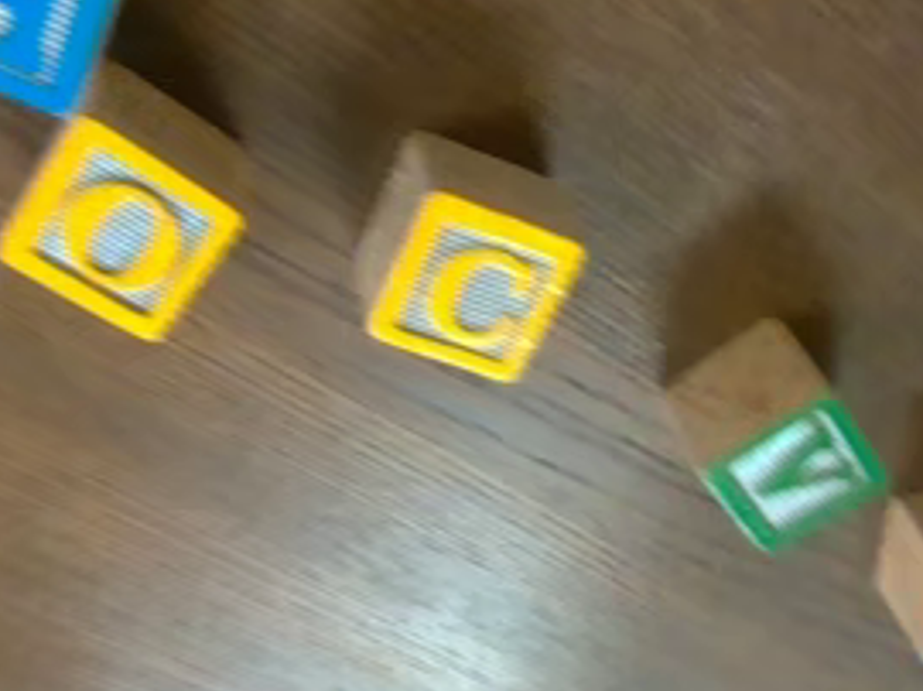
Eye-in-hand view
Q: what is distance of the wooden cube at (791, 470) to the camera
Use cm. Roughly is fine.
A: 22
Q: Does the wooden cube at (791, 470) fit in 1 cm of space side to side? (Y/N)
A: N
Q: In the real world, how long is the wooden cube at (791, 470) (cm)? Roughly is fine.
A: 4
